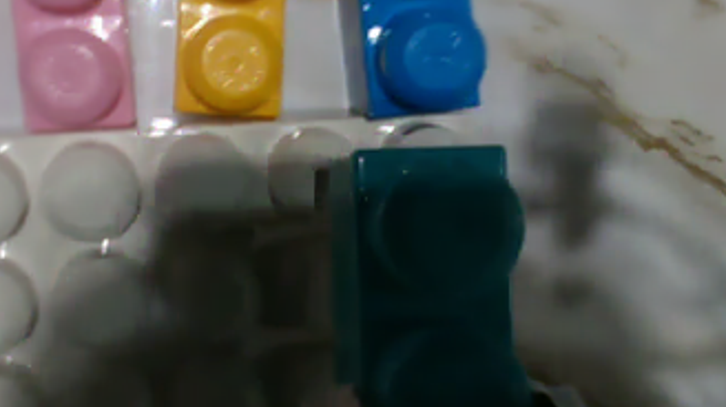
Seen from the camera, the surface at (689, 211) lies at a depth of thirty-four centimetres.
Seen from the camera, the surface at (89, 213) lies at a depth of twenty-seven centimetres.
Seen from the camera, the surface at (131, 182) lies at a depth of twenty-seven centimetres.
